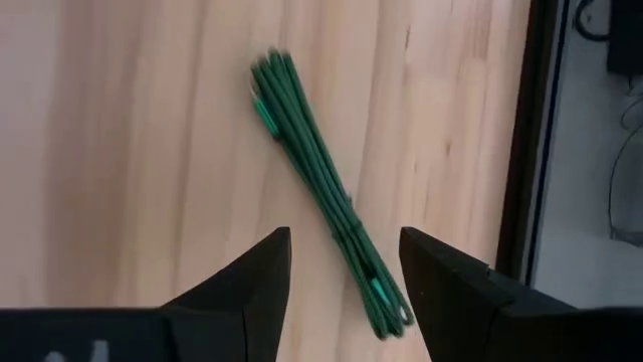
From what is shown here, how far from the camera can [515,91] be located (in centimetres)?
25.9

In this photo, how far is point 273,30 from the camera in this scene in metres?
0.168

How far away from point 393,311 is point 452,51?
17.9 centimetres

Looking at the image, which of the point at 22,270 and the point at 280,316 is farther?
the point at 22,270

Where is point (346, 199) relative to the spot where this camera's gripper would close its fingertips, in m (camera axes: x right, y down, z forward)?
(0.004, -0.008, 0.078)

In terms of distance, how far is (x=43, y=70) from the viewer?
130mm

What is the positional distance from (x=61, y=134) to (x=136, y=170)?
1.23 inches

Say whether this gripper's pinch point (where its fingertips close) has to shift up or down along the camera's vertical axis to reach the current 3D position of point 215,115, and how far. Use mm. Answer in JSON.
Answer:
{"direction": "up", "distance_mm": 52}

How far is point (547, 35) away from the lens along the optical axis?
0.833 feet

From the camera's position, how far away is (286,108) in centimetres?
16.6

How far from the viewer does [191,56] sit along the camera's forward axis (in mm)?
153

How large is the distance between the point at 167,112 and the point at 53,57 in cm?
4.6

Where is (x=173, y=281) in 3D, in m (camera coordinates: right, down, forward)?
(-0.074, 0.050, 0.162)

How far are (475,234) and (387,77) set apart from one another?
145 mm

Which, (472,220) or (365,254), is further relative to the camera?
(472,220)

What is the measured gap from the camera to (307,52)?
0.178 meters

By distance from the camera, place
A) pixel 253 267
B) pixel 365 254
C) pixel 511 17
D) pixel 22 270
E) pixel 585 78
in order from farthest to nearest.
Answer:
pixel 585 78
pixel 511 17
pixel 365 254
pixel 22 270
pixel 253 267

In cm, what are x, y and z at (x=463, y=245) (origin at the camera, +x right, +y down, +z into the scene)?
(11.2, 5.0, 25.2)

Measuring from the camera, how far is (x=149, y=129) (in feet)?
0.490

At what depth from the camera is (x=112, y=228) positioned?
147mm

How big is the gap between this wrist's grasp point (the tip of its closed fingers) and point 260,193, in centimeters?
8.1

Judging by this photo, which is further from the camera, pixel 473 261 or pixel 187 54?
pixel 187 54

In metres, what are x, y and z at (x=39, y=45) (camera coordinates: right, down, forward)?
(-0.112, -0.055, 0.129)

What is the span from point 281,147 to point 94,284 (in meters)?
0.109

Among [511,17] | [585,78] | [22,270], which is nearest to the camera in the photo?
[22,270]

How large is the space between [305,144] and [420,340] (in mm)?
177

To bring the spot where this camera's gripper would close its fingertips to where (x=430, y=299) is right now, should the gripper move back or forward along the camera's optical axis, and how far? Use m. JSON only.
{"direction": "back", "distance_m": 0.026}
